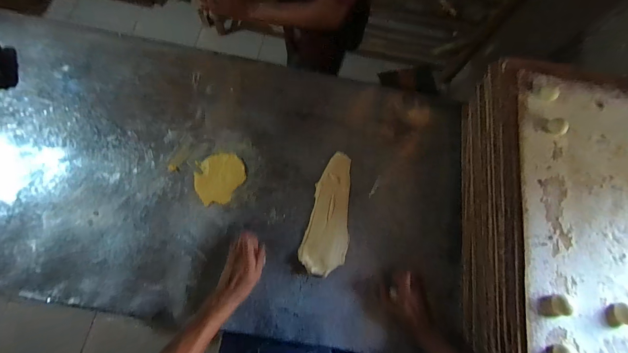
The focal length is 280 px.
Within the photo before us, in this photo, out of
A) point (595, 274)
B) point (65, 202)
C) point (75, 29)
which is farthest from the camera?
point (75, 29)

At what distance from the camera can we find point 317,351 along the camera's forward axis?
21.65 inches

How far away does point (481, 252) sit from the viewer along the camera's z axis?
22.65 inches

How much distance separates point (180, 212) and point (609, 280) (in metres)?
0.816

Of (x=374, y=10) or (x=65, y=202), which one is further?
(x=374, y=10)

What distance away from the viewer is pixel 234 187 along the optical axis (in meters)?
0.625

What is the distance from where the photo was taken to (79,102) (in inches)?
25.88

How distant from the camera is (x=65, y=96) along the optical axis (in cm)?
65.9

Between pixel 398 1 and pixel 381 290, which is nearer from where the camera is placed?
pixel 381 290

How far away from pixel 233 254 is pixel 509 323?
0.514m

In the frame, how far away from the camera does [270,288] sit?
589 mm

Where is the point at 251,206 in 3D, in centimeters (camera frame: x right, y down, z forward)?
(-13.8, 6.7, 61.9)

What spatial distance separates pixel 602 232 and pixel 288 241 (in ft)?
1.929

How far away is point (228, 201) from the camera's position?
61.9cm

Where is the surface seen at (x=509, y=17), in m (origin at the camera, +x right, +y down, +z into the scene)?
(0.955, -0.776, 1.369)

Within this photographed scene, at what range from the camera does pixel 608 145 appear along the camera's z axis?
557 mm

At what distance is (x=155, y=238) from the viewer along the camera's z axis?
595 millimetres

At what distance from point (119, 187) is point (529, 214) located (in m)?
0.822

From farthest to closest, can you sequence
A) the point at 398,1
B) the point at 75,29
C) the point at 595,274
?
the point at 398,1 → the point at 75,29 → the point at 595,274

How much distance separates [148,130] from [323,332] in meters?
0.588

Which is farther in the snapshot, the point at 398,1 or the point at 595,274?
the point at 398,1

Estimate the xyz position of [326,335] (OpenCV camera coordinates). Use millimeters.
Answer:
(26, 321, 567)

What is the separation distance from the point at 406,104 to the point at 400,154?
145 mm
